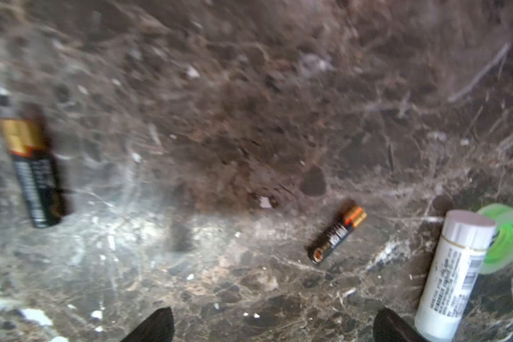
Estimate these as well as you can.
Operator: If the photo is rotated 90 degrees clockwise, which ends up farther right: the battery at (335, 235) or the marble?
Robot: the marble
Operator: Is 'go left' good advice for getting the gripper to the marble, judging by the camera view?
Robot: no
